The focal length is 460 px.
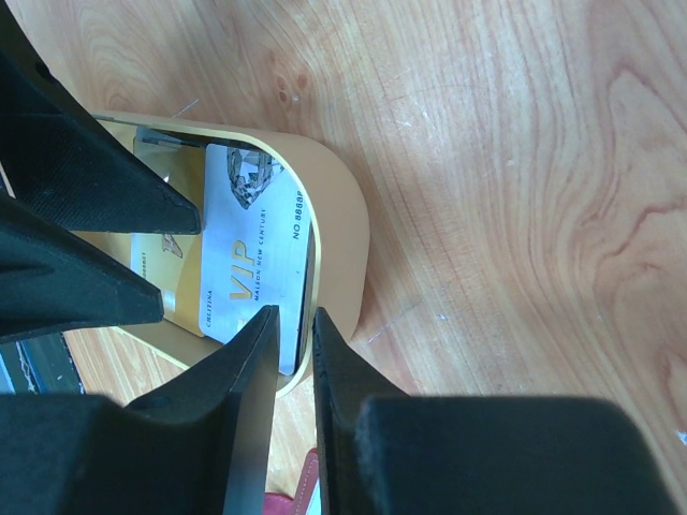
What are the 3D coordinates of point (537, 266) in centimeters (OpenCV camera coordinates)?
(6.3, 0.3, 15.5)

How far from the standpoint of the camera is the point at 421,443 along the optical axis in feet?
0.104

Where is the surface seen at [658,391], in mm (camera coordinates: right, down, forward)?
(95, 40, 145)

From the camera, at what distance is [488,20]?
0.147 meters

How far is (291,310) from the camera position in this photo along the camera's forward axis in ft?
0.577

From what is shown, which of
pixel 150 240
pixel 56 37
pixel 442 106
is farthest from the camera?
pixel 56 37

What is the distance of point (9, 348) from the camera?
389 millimetres

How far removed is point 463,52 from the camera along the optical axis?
153 mm

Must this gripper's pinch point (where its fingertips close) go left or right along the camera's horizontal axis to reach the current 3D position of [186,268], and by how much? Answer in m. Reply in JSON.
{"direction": "left", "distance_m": 0.055}

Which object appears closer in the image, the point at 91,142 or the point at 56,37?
the point at 91,142

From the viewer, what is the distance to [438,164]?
0.165 meters

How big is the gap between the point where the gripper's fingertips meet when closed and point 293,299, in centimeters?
2.6

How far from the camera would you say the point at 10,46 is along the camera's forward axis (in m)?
0.151

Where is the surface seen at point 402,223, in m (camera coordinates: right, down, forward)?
(0.022, -0.013, 0.177)

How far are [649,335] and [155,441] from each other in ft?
0.486

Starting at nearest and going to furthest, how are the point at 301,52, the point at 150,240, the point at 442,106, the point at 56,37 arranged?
the point at 442,106 → the point at 301,52 → the point at 150,240 → the point at 56,37

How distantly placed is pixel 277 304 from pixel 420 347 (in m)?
0.058

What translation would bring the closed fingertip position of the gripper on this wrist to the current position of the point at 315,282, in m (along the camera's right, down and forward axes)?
(0.007, -0.011, -0.002)

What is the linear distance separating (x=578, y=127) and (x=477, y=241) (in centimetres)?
4.6

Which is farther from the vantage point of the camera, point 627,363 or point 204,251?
point 204,251

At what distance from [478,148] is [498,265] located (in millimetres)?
40

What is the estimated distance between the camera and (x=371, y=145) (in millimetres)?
176

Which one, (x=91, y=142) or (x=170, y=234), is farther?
(x=170, y=234)

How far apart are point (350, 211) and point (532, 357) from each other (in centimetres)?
8.0

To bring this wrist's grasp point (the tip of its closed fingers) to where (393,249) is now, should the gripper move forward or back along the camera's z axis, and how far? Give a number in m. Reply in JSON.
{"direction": "forward", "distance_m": 0.032}

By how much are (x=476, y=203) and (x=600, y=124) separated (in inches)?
1.66

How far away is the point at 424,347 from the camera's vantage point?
0.598ft
